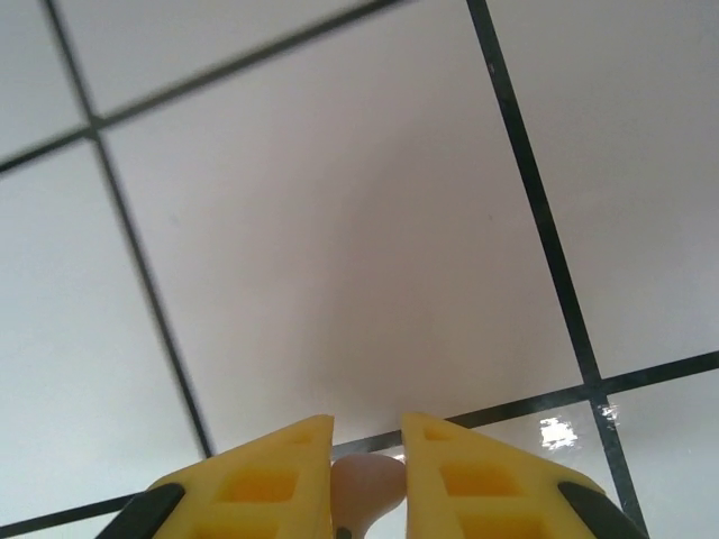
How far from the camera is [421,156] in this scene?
10.3 cm

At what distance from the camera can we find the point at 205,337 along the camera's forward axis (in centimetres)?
11.7

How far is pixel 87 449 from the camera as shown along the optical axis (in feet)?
0.416

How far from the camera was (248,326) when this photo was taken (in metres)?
0.115

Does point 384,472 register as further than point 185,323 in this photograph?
No

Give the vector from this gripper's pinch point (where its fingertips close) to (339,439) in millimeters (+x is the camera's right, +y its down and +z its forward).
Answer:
(-7, 8, 21)

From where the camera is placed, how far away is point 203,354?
11.8 centimetres

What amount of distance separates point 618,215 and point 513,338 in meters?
0.036

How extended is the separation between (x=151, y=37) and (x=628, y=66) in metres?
0.113

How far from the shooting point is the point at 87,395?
4.91 inches

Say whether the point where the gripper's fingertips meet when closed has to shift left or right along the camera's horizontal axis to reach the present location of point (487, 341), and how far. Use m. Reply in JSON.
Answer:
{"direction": "right", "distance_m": 0.028}

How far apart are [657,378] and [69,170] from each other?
0.512 ft

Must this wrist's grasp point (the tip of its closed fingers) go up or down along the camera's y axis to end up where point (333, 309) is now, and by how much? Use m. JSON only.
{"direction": "up", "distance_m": 0.026}

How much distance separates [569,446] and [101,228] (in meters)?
0.131

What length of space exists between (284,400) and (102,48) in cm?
10.2

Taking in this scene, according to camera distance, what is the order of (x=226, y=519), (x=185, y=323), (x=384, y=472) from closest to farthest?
1. (x=226, y=519)
2. (x=384, y=472)
3. (x=185, y=323)

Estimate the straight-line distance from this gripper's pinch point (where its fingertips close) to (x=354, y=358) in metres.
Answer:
0.022

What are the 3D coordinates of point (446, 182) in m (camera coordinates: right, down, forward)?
(0.020, -0.021, 0.103)

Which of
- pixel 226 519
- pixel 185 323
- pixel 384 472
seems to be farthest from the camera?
pixel 185 323

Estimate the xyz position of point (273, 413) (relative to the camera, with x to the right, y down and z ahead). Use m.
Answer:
(-0.022, 0.037, 0.116)

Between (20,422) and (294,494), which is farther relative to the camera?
(20,422)

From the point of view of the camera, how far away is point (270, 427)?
0.382 ft

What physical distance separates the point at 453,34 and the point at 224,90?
0.056m

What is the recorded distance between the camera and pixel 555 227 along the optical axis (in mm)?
100

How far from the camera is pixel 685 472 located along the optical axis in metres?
0.101

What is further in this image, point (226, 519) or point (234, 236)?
point (234, 236)

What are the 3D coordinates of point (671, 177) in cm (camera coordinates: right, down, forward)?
(6.8, -2.1, 9.5)
